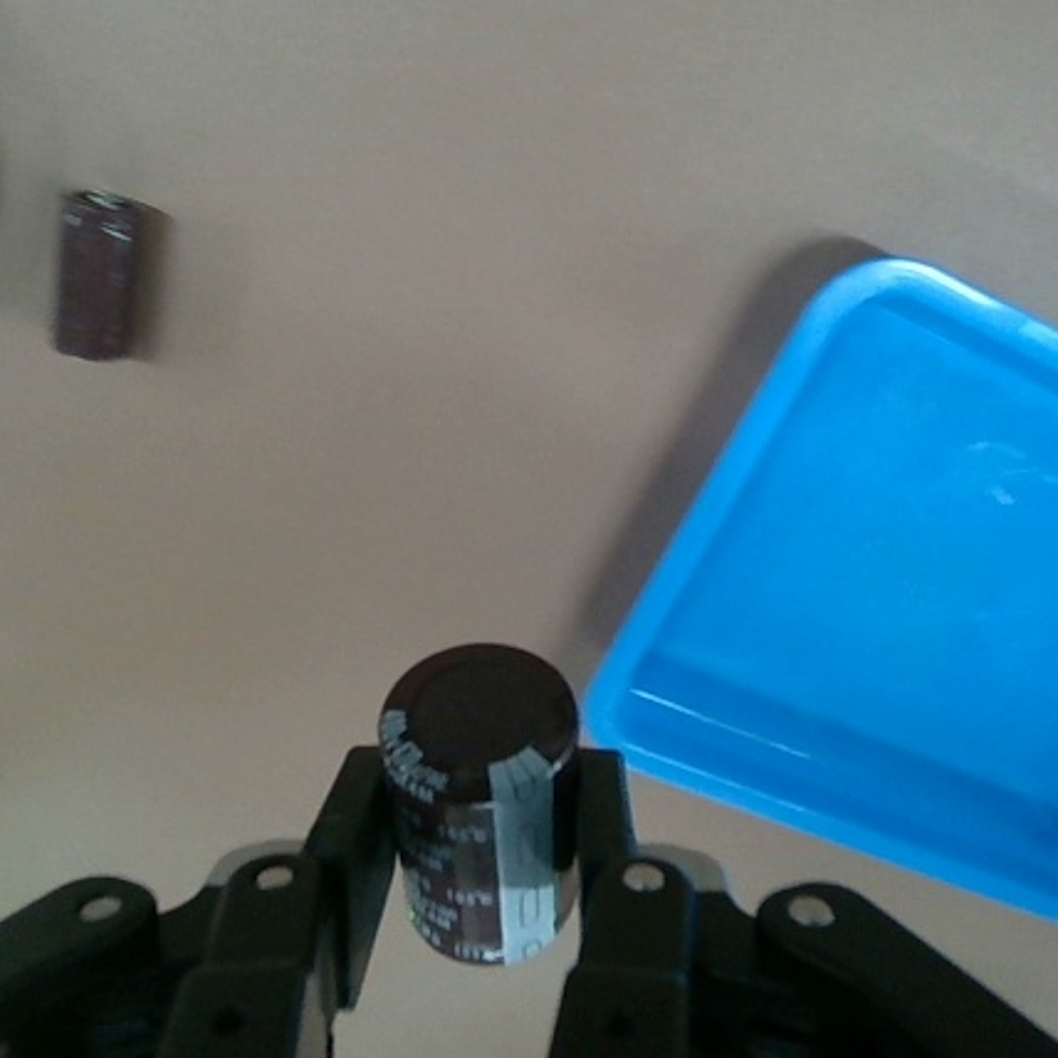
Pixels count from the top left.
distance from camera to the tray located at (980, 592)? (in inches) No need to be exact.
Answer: 18in
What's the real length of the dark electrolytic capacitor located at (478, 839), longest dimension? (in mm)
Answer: 50mm
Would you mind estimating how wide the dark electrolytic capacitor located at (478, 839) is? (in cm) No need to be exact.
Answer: 3cm
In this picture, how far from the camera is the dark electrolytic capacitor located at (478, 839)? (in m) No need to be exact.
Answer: 0.13m
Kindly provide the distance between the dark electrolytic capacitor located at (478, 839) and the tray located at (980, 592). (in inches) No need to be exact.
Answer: 15in
